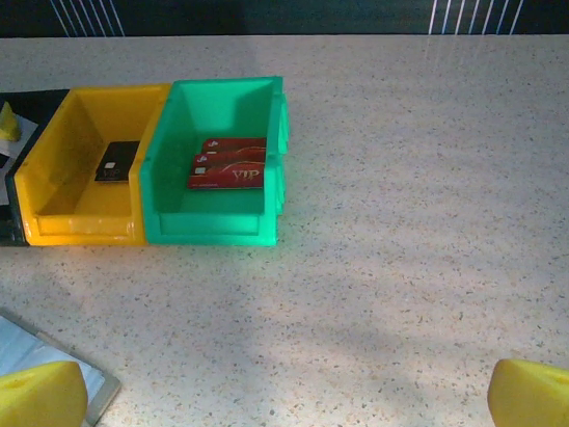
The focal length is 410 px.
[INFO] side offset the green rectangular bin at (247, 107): 3.8cm left
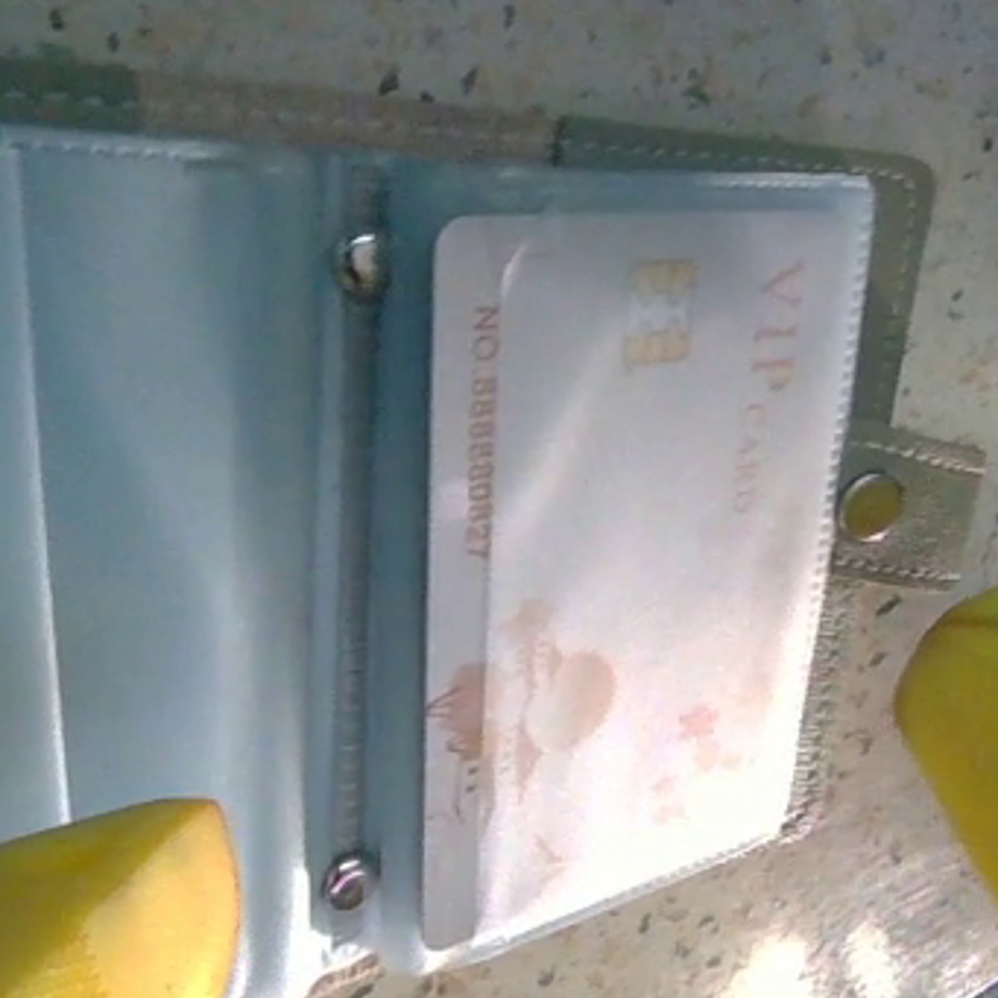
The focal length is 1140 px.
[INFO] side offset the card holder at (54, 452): 5.0cm left
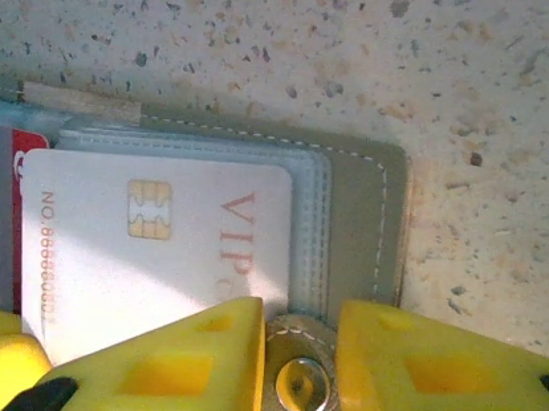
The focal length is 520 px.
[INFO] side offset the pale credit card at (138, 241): 3.3cm left
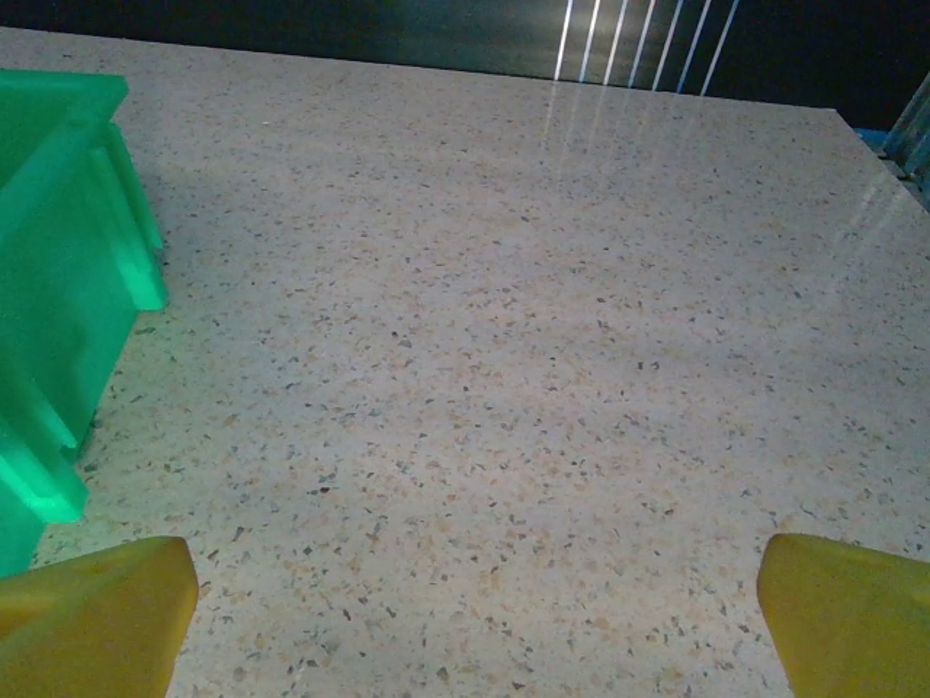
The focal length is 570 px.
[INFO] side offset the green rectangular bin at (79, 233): 12.0cm left
